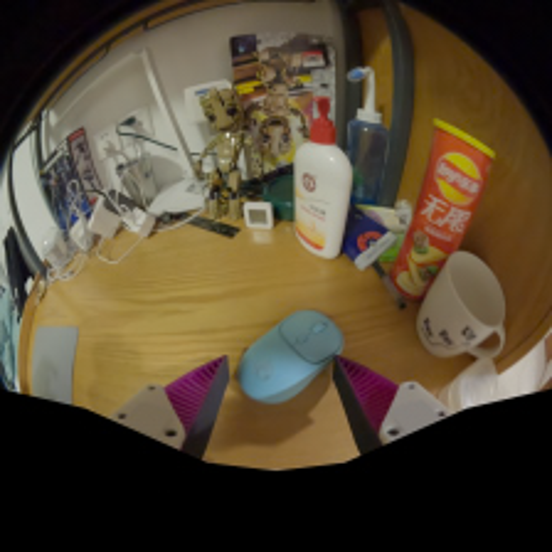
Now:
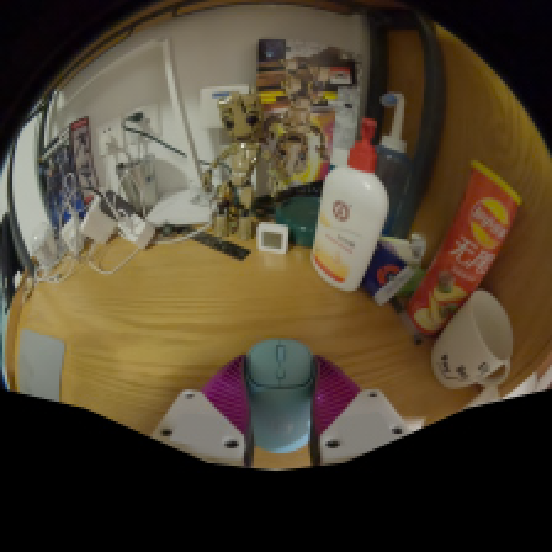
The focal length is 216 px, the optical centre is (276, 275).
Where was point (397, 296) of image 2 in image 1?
[380, 262]
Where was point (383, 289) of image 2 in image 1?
[363, 254]
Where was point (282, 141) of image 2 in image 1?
[264, 126]
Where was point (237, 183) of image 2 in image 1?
[225, 169]
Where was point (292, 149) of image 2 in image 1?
[275, 132]
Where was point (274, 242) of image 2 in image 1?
[260, 219]
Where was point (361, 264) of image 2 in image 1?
[335, 231]
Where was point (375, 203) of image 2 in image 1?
[339, 171]
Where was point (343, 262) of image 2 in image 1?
[319, 230]
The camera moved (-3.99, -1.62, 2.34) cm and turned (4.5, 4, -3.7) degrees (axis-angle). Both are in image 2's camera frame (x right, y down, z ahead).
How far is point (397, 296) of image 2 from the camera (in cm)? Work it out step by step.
Same point in image 1: (380, 262)
Lens distortion: too large to triangulate
Depth by eye ≈ 26.1 cm
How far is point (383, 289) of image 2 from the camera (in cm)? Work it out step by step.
Same point in image 1: (363, 254)
Lens distortion: too large to triangulate
Depth by eye ≈ 24.8 cm
